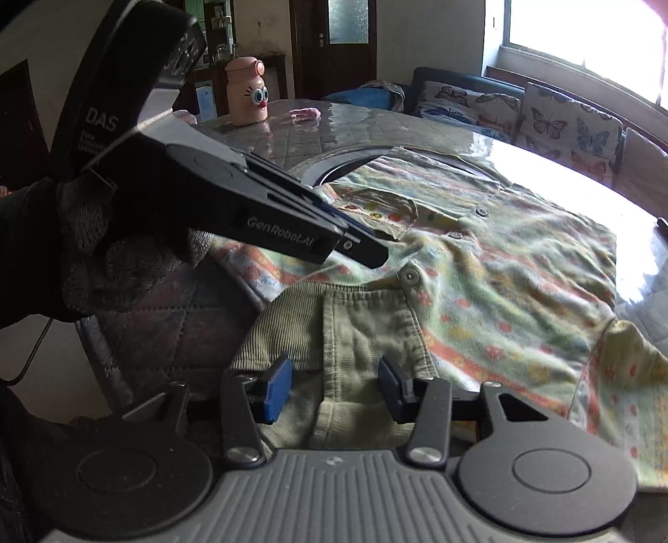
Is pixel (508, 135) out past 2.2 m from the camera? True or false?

False.

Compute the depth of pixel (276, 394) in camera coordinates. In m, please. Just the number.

0.10

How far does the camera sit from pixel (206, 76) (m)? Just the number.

2.12

